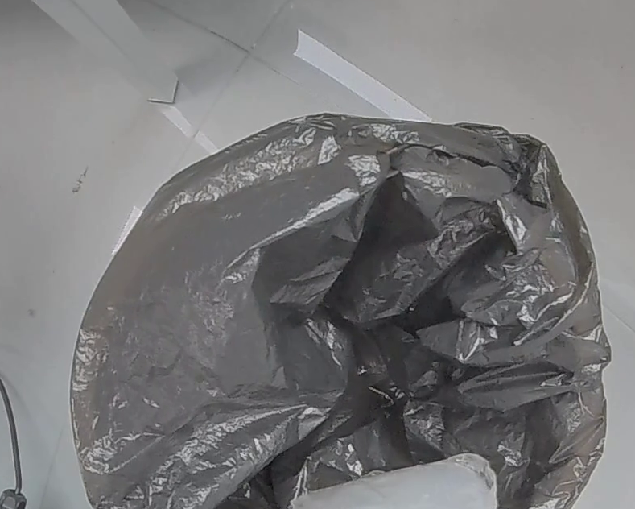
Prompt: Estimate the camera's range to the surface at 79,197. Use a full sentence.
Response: The image puts the surface at 79,197 at a depth of 385 mm.

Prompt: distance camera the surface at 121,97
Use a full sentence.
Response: The camera sees the surface at 121,97 at a depth of 384 mm.

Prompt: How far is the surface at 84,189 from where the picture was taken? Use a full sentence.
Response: The range from the camera to the surface at 84,189 is 385 mm.

